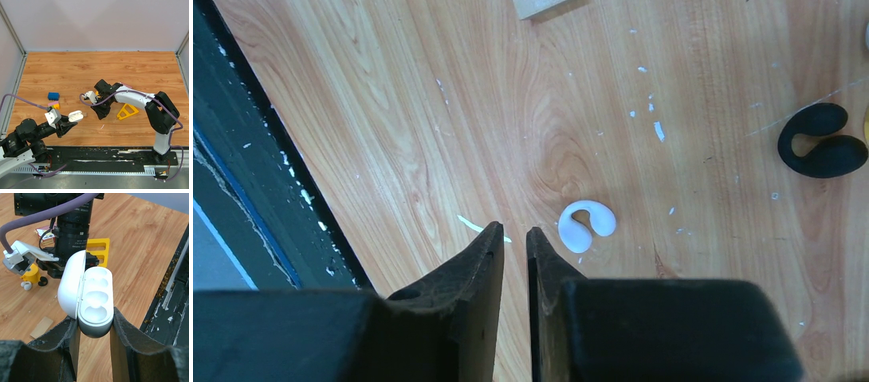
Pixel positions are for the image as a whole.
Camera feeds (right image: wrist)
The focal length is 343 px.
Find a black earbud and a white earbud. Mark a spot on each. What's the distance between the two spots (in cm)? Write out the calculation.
Black earbud: at (823, 143), depth ≈ 12.2 cm
White earbud: at (574, 232), depth ≈ 16.6 cm
Difference in the image plane ≈ 9.2 cm
Depth difference = 16.6 - 12.2 = 4.4 cm
Total distance = sqrt(difference in the image plane^2 + depth difference^2) = sqrt(9.2^2 + 4.4^2) = 10.2 cm
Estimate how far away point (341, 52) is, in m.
0.17
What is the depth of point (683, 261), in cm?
16.5
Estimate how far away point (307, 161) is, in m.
0.22
